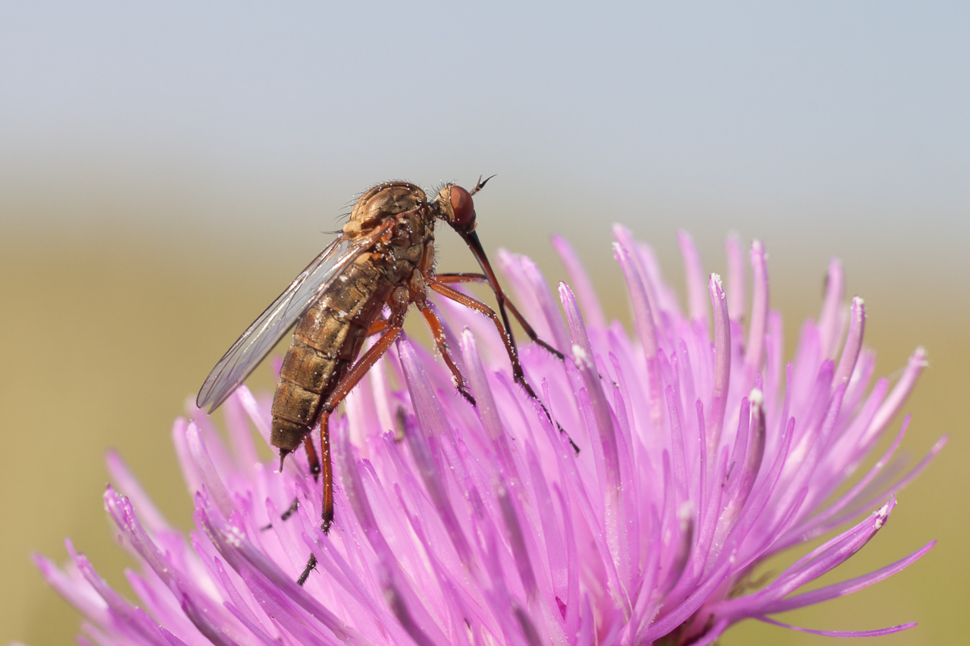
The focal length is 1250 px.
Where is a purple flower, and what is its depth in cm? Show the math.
Location: (526, 492)
Opposite edges: (51, 580), (913, 383)
Size in pixels = √((913 - 51)² + (580 - 383)²) = 884 px
Actual size ≈ 3.2 cm
Distance = focal length · actual size / size in pixels = 1250 · 3.2 / 884 = 4.5 cm
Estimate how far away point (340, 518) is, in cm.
4.6
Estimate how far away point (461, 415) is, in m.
0.048
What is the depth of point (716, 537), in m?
0.043
